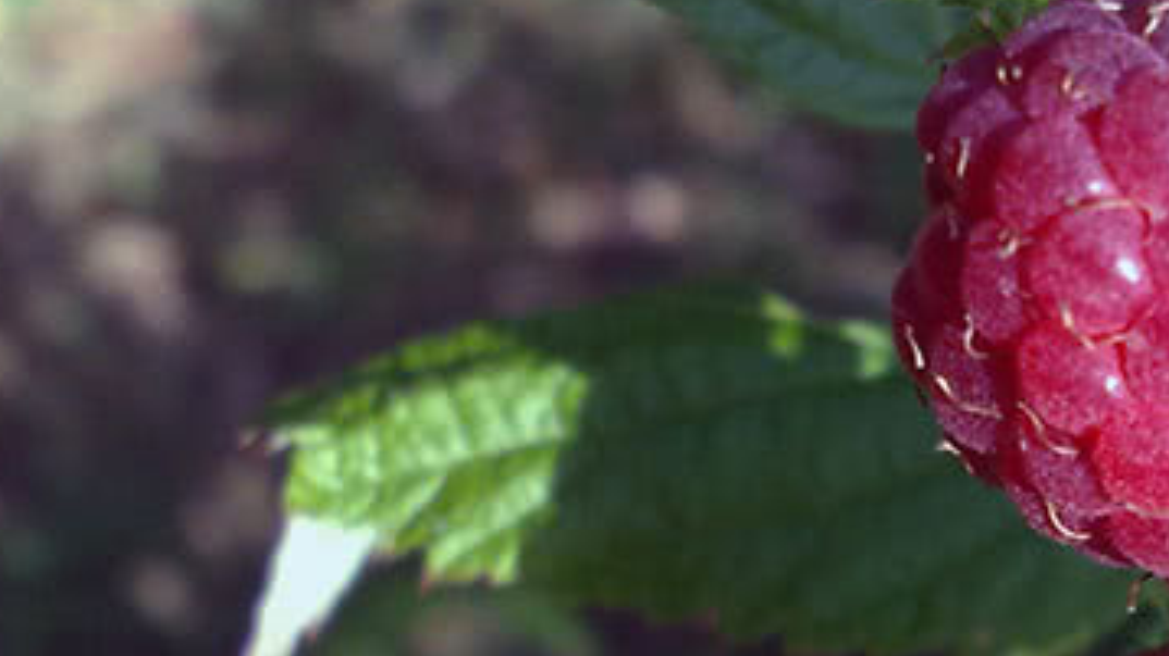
depth at the spot at (677, 549) (m)	0.141
the green leaf at (690, 481) camera distance (m)	0.142
the spot at (302, 559) z-depth (m)	0.139
measured depth of the spot at (987, 425) (m)	0.100
